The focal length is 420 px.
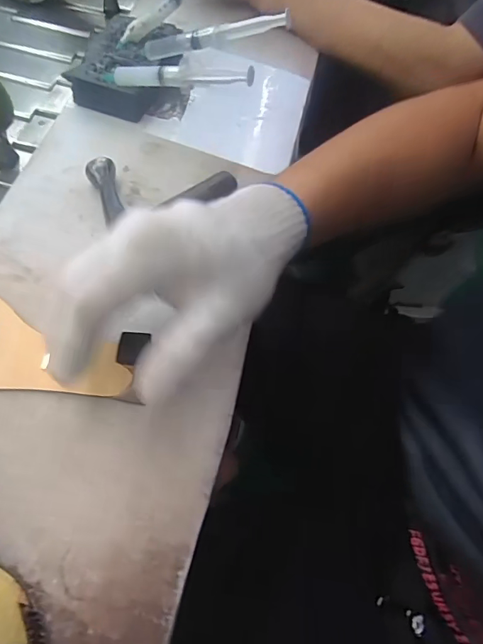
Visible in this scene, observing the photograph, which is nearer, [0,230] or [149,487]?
[149,487]

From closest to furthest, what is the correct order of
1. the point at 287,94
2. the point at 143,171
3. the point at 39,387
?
the point at 39,387, the point at 143,171, the point at 287,94

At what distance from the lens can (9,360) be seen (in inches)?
11.49

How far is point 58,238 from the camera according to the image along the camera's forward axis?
1.159ft

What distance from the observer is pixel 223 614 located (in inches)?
16.61

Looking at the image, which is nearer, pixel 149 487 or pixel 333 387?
pixel 149 487

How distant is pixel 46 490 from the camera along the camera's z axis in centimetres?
26.4

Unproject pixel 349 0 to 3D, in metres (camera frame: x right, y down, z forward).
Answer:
(0.117, -0.376, 0.522)

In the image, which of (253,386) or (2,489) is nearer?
(2,489)

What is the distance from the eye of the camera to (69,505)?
0.864 feet

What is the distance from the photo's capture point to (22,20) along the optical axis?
0.59 m

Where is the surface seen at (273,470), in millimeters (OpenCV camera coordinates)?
(30, 180, 513)

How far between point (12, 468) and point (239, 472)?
0.29 m

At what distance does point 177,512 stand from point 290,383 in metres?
0.29

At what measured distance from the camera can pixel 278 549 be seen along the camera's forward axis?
0.47m

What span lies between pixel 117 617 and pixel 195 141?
16.40 inches

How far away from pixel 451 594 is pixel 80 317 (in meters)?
0.32

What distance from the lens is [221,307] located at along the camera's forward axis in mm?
229

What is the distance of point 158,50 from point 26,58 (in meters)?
0.27

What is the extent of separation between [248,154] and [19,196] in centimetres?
23.6

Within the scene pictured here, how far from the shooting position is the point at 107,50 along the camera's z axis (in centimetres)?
43.8

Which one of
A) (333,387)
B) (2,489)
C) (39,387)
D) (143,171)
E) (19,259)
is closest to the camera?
(2,489)

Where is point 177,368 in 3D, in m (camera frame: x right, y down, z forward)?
(-0.037, 0.025, 0.219)
